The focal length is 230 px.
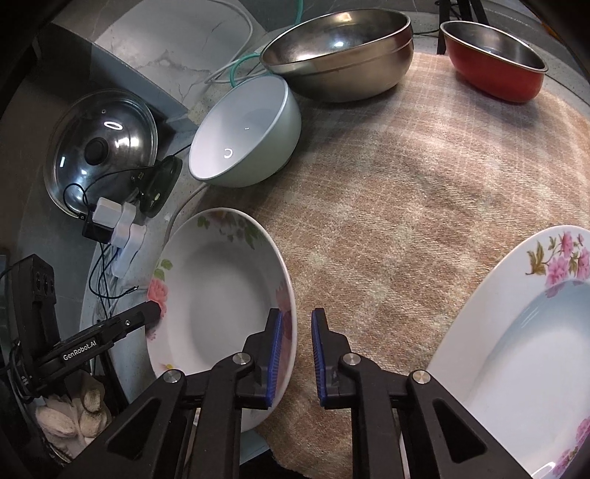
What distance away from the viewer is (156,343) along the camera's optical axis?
178 millimetres

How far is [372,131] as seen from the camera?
15.4 centimetres

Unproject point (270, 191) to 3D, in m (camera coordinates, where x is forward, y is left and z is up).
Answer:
(0.191, 0.022, 0.056)

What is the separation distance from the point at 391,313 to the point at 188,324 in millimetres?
172

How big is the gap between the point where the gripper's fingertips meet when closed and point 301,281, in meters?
0.033

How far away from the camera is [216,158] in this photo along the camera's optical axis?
7.34 inches

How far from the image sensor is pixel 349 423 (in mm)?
114

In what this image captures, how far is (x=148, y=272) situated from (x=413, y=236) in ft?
1.231

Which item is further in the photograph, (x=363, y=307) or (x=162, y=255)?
(x=162, y=255)

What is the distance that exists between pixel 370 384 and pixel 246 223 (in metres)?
0.122

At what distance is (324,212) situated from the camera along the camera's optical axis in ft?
0.527

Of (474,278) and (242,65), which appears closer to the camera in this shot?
(474,278)

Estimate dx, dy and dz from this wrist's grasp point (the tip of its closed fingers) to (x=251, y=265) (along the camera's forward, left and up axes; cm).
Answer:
(3.1, 3.3, 3.0)

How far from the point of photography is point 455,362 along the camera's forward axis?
0.256 ft

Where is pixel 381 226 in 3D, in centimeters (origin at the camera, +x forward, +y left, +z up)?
(13.8, -5.5, 1.9)

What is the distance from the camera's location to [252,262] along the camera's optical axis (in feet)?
0.524

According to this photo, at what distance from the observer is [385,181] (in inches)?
5.69

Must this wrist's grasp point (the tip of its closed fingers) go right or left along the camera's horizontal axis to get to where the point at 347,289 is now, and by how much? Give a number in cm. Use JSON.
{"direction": "right", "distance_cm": 3.1}

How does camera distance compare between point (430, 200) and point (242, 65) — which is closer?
point (430, 200)

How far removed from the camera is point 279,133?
0.135 metres

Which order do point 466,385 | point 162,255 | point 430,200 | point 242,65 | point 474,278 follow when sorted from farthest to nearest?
point 242,65
point 162,255
point 430,200
point 474,278
point 466,385

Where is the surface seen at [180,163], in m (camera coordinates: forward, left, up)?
(0.363, 0.218, 0.175)

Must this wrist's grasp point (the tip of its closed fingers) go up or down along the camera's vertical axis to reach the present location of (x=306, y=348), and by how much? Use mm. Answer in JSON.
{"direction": "down", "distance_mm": 24}

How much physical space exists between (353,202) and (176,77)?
1.364ft

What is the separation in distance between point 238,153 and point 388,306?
0.175 m

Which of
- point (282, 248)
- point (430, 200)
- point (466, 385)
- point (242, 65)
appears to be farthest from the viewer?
point (242, 65)

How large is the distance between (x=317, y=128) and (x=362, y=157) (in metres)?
0.058
